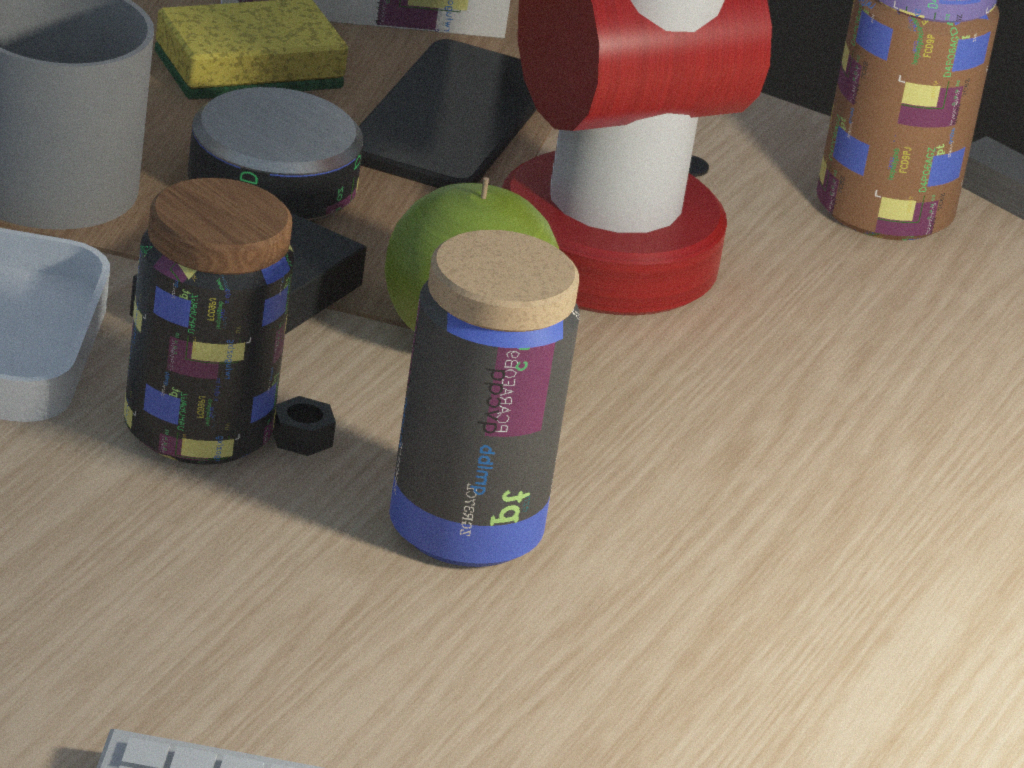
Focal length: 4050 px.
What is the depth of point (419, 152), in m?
2.052
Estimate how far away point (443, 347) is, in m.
1.705
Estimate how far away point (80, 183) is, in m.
1.945
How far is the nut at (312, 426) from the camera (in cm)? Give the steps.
Physical size ≈ 2.8 cm
Opposite edges: (274, 421), (334, 430)
Apparent size = √((334 − 274)² + (430 − 421)²) = 61 px
Depth = focal length × physical size ÷ apparent size = 4050 × 2.8 ÷ 61 = 185.9 cm
